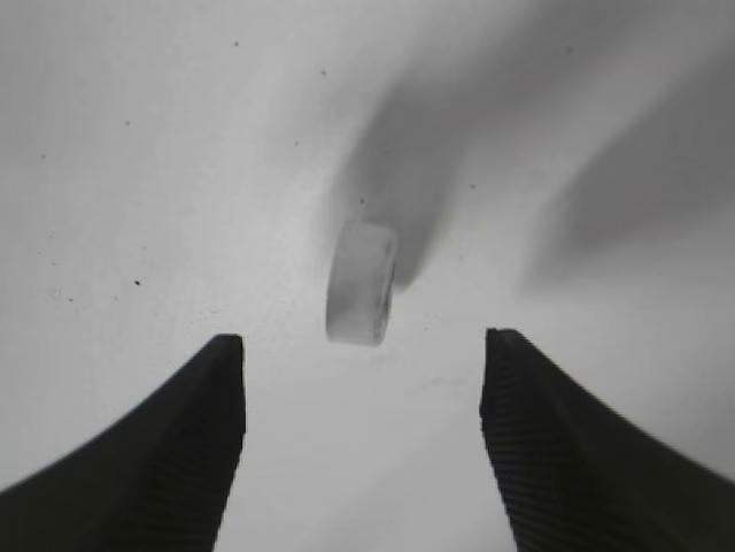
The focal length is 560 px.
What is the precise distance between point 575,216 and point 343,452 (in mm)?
107

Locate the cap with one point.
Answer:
(363, 281)

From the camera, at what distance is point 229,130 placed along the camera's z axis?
0.142 meters

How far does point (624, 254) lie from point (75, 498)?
0.385 ft

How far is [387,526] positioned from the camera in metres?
0.196

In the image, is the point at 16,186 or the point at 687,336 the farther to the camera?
the point at 16,186

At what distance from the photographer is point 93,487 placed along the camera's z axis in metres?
0.068

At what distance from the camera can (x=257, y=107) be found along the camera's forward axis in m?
0.138

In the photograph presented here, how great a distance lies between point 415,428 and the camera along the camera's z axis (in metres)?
0.172

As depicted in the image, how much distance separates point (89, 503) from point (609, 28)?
0.385ft

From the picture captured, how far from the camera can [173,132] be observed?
0.147m

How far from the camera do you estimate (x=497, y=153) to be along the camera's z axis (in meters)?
0.128

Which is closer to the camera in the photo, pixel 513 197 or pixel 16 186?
pixel 513 197

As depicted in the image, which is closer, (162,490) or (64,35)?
(162,490)

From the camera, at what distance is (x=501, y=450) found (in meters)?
0.107

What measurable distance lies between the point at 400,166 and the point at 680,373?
0.284 feet

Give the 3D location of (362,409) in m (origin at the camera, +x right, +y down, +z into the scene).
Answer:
(-0.002, 0.048, 0.174)

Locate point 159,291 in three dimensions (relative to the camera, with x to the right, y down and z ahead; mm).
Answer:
(-64, 11, 173)
